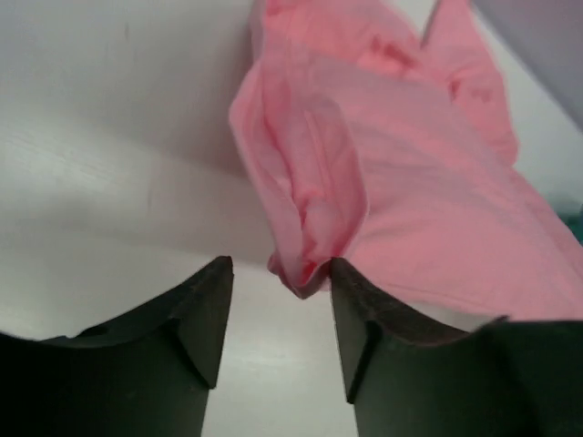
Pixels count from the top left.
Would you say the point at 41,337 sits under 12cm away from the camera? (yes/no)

No

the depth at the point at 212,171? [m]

Maybe 0.316m.

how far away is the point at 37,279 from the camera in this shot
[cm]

Roughly 25.5cm.

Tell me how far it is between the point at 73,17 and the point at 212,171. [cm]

14.9cm

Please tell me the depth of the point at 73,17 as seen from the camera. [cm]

It's about 25.6cm away.

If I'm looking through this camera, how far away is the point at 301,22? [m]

About 0.345m.

